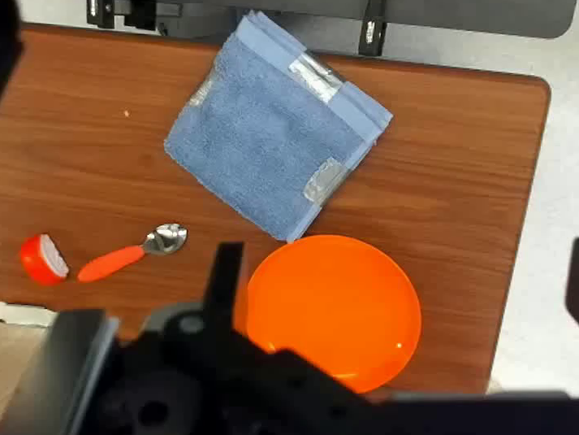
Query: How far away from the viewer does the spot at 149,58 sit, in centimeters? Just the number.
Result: 63.4
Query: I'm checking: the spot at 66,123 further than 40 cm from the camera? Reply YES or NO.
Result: YES
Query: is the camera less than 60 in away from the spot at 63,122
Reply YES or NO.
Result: YES
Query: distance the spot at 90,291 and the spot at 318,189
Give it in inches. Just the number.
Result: 12.6
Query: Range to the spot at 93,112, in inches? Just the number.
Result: 26.1
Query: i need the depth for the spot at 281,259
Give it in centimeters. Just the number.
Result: 65.3
